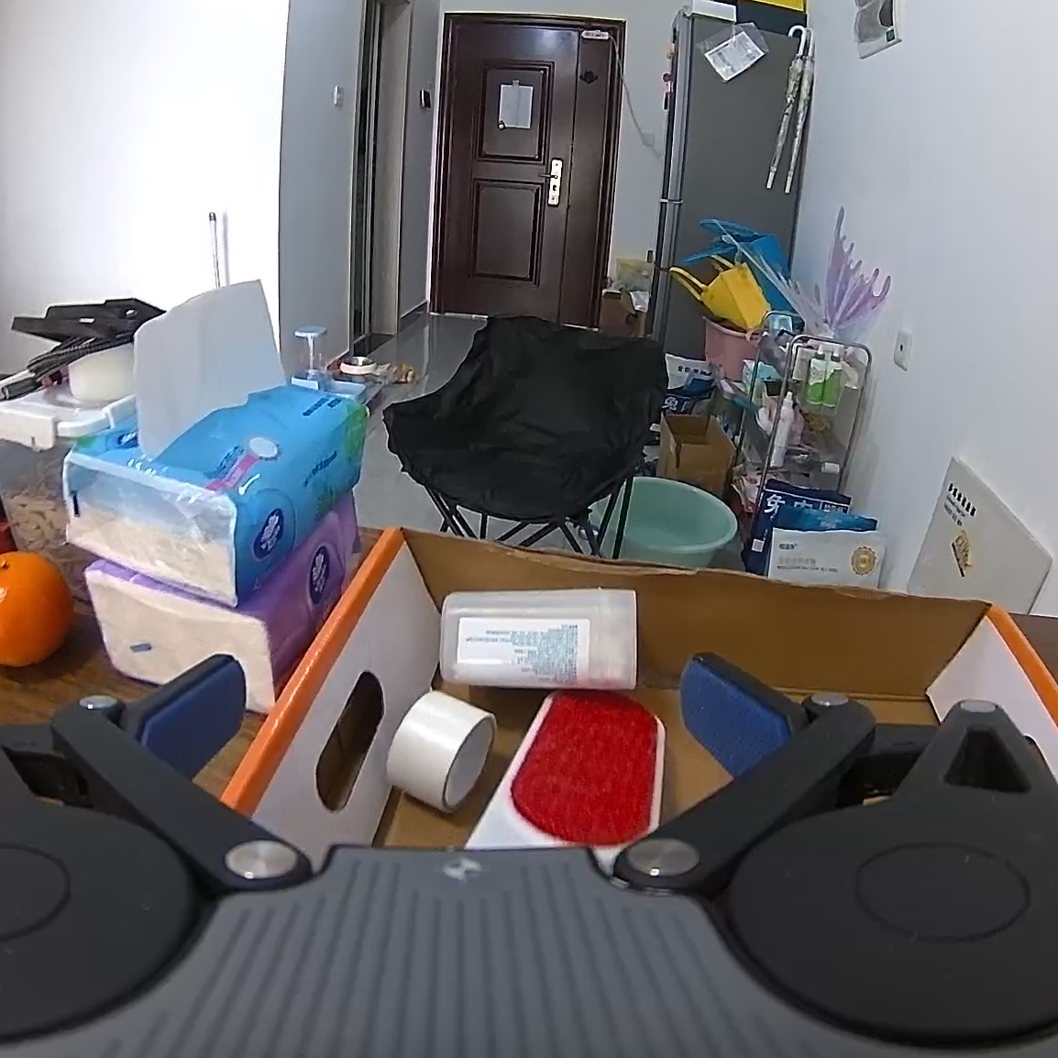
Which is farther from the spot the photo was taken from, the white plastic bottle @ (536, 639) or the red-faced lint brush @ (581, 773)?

Between the white plastic bottle @ (536, 639) and the red-faced lint brush @ (581, 773), the more distant from the lens is the white plastic bottle.

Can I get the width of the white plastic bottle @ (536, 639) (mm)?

The estimated width of the white plastic bottle @ (536, 639) is 41 mm.

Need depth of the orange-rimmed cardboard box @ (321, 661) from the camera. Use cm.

The camera sees the orange-rimmed cardboard box @ (321, 661) at a depth of 23.7 cm.

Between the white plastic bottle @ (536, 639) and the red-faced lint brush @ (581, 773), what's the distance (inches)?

The actual distance between the white plastic bottle @ (536, 639) and the red-faced lint brush @ (581, 773) is close to 2.7 in.

